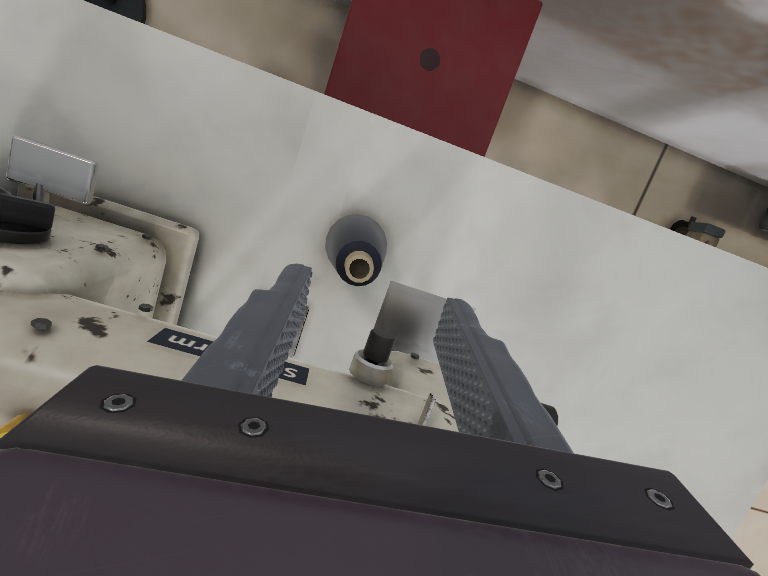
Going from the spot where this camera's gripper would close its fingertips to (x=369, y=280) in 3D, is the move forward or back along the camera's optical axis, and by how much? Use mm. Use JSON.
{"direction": "forward", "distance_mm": 125}

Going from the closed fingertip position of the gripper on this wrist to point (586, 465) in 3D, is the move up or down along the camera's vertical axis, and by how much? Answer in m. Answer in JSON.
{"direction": "down", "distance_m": 0.025}

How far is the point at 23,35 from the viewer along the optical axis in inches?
14.06

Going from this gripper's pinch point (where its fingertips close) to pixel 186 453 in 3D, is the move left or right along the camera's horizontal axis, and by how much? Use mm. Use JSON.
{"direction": "left", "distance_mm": 23}

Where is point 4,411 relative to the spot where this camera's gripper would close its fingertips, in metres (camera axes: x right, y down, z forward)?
(-0.174, 0.050, 0.007)

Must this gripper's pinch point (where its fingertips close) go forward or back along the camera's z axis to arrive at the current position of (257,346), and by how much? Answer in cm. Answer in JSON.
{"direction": "back", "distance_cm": 7.8}

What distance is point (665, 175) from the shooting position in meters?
1.172

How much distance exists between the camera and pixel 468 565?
0.166ft

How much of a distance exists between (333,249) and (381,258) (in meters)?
0.045

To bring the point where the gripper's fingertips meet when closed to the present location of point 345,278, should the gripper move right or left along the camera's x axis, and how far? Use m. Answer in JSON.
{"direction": "left", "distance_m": 0.025}

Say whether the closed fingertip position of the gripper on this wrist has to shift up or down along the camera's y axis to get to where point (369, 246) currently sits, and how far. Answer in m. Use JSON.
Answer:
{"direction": "up", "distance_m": 0.039}

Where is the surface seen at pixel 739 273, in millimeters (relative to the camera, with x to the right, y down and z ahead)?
(406, -17, 467)

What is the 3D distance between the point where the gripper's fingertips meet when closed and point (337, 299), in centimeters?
25.4

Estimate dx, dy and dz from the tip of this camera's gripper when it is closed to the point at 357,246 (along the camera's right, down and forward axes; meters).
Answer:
(-0.015, -0.039, 0.117)

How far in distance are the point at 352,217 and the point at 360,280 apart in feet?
0.385

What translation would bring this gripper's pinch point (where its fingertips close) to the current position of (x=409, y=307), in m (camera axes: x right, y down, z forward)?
(0.032, 0.013, 0.258)

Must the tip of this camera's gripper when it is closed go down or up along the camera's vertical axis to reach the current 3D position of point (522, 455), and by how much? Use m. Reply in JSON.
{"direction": "down", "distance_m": 0.022}

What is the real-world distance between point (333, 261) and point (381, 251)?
39mm

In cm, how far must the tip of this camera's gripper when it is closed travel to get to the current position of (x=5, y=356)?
17.7

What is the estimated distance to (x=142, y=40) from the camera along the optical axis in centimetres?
36.5
